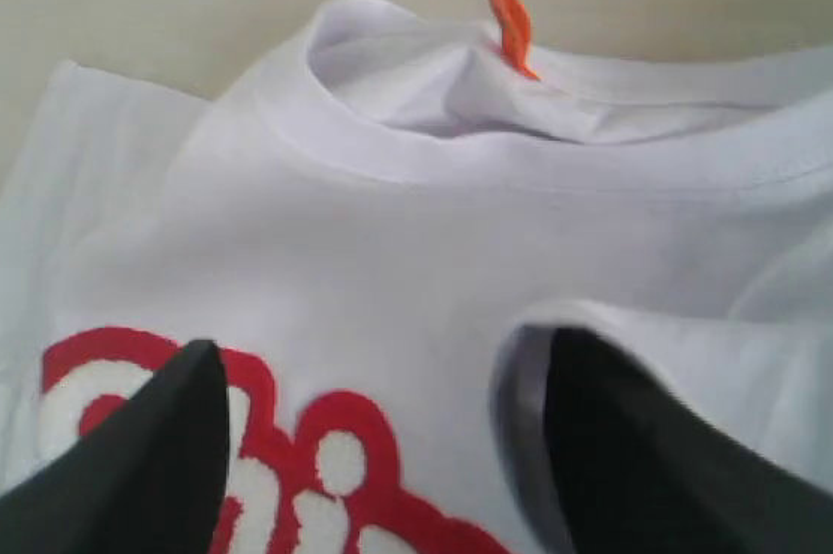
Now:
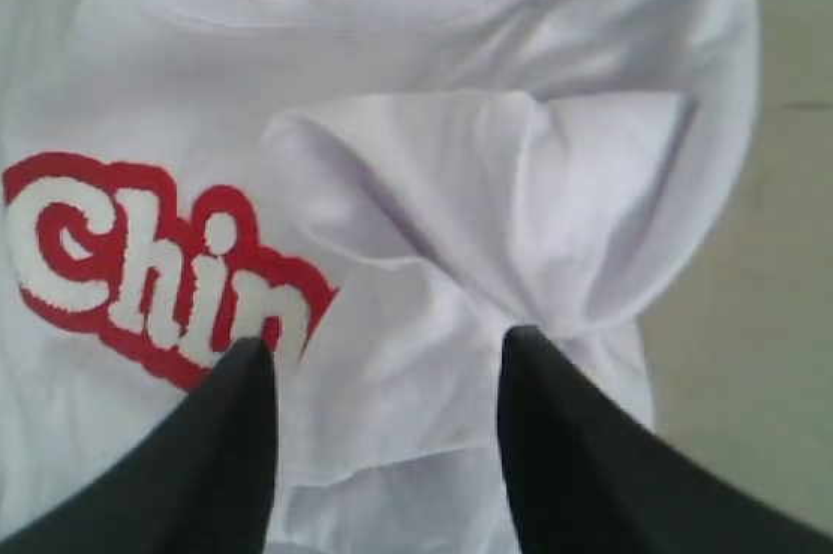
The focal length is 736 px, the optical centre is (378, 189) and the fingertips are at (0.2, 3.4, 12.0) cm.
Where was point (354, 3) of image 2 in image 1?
[584, 160]
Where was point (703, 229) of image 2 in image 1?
out of view
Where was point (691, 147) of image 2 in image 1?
out of view
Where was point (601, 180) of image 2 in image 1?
out of view
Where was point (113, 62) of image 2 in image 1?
[213, 218]
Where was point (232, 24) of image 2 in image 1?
[394, 178]
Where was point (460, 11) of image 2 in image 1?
[770, 181]
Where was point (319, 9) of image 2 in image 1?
[528, 165]
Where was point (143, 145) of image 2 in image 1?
[235, 326]
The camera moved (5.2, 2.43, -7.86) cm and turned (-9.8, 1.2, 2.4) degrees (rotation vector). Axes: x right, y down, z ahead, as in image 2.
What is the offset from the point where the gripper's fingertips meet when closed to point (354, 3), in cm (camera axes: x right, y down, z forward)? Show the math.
In image 1: (584, 160)
Lens distortion: small
Without the rotation = (584, 160) rotated by (9.8, -1.2, -2.4) degrees = (568, 24)
Parallax in x = 568 - 354 = 214 px
Pixels from centre = 568 - 378 = 190 px
Depth = (focal length × move right - pixels from centre × move ahead) / parallax = (736 × 5.2 - 190 × (-7.86)) / 214 = (3827.2 - (-1493.4)) / 214 = 5320.6 / 214 = 24.9 cm
Right of the camera = (x - centre x) × depth / focal length = (354 - 378) × 24.9 / 736 = -0.8 cm
Down from the camera = (y - centre y) × depth / focal length = (3 - 189) × 24.9 / 736 = -6.3 cm
From the fingertips = (right, down, depth) - fingertips = (-0.8, -6.3, 24.9) - (0.2, 3.4, 12.0) = (-1.0, -9.7, 12.9) cm
Between the fingers? no
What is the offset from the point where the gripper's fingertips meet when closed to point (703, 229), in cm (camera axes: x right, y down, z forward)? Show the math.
In image 1: out of view, so can't triangulate
Depth by eye ≈ 18.0 cm
Right of the camera = (x - centre x) × depth / focal length = (703 - 378) × 18.0 / 736 = 7.9 cm
Down from the camera = (y - centre y) × depth / focal length = (229 - 189) × 18.0 / 736 = 1.0 cm
From the fingertips = (right, down, depth) - fingertips = (7.9, 1.0, 18.0) - (0.2, 3.4, 12.0) = (7.7, -2.4, 6.0) cm
Between the fingers? no
